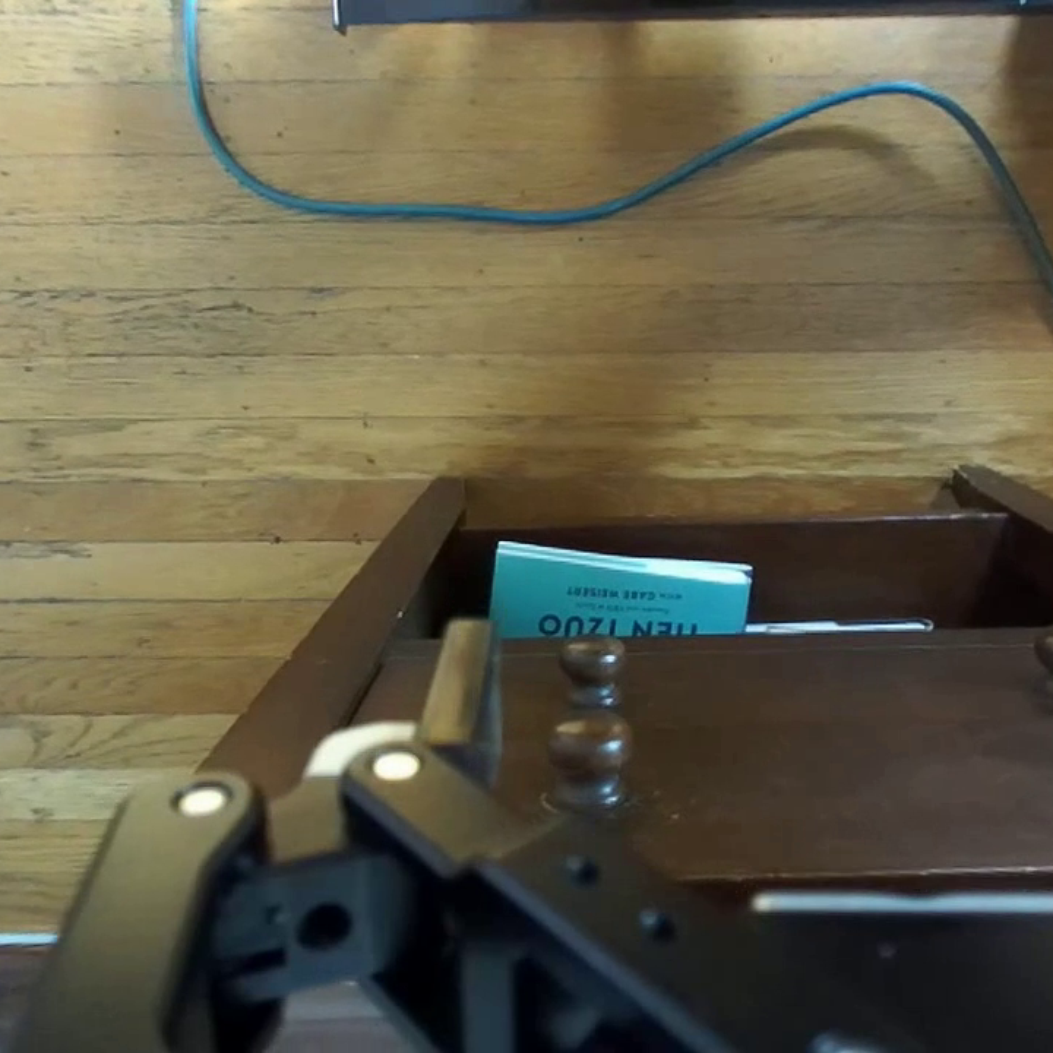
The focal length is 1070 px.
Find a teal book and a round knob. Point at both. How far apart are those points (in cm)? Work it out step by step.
Teal book: pixel (568, 594), depth ≈ 68.1 cm
Round knob: pixel (588, 750), depth ≈ 31.9 cm
Gap across the image ≈ 2.7 cm
Depth gap = 68.1 - 31.9 = 36.2 cm
Straight-line distance = √(gap across the image² + depth gap²) = √(2.7² + 36.2²) = 36.3 cm
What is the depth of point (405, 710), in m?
0.42
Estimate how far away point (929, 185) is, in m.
0.85
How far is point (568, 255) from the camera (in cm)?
86.4
